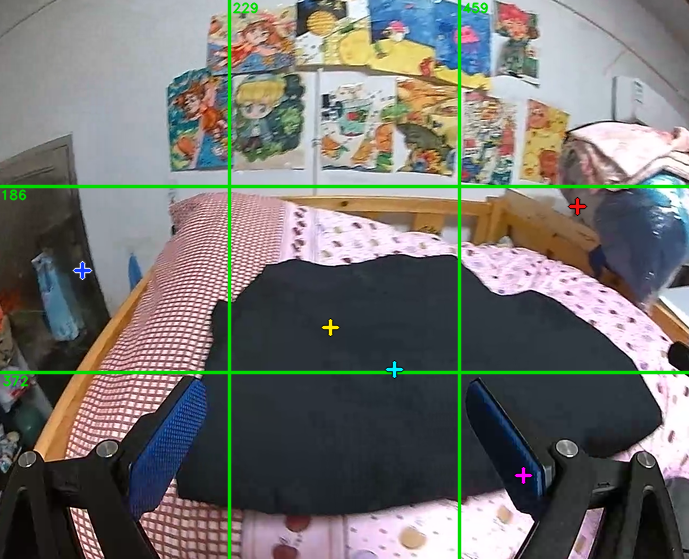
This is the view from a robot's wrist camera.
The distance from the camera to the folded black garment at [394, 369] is 21.2 centimeters.
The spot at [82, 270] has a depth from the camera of 114.8 centimeters.
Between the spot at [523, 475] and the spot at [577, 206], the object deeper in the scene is the spot at [577, 206].
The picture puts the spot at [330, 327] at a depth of 24.3 centimeters.
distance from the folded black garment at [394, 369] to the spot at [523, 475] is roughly 14.7 centimeters
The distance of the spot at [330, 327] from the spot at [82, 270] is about 149.9 centimeters.
